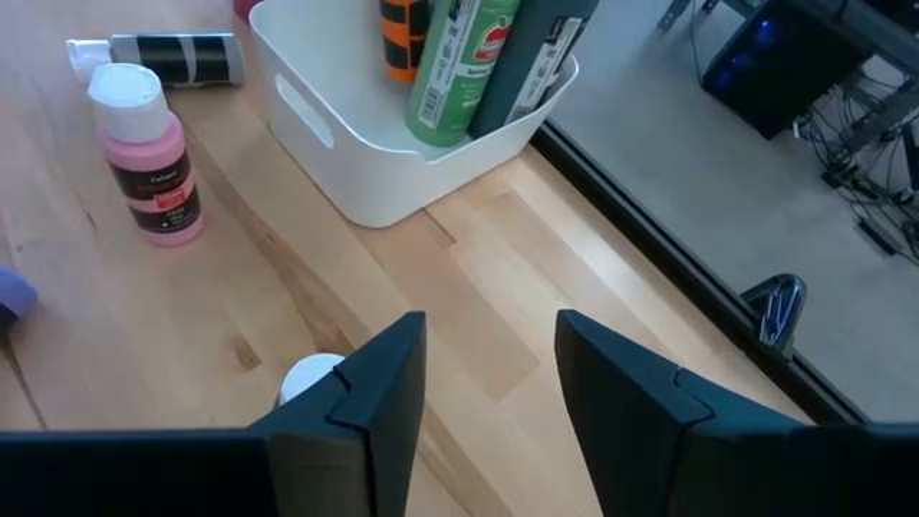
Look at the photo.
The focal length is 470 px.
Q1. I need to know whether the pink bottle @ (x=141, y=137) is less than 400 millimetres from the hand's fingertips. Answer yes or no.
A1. yes

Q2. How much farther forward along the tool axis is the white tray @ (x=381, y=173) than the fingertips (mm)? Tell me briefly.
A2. Around 159 millimetres forward.

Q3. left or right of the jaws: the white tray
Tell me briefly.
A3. Should be left.

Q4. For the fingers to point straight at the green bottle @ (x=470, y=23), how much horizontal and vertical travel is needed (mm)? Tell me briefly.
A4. Move the gripper 3 millimetres left and 87 millimetres up.

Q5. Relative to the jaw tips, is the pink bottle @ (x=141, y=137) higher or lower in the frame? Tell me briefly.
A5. The pink bottle @ (x=141, y=137) is higher in the frame.

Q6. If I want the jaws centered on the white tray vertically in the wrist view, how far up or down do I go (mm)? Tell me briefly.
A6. 7 millimetres up in the tool frame.

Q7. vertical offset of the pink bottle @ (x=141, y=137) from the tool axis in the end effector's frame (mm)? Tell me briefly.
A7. Move 33 millimetres up.

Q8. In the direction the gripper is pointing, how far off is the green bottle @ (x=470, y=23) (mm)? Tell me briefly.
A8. 215 millimetres forward.

